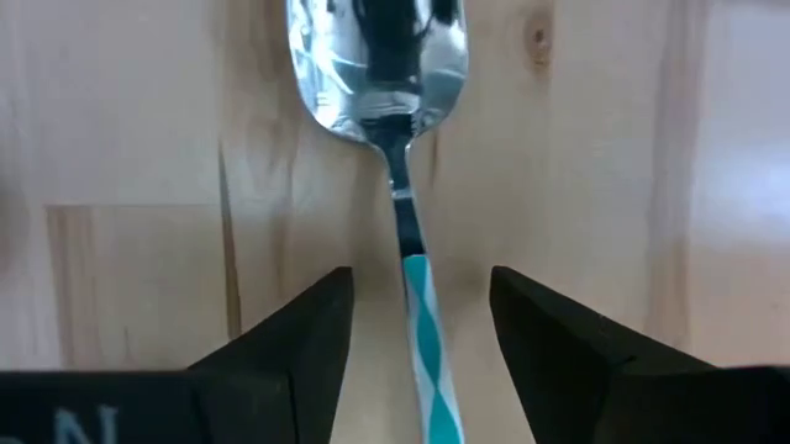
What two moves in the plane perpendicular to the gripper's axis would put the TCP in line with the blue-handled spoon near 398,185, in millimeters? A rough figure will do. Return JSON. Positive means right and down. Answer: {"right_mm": -9, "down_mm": -28}
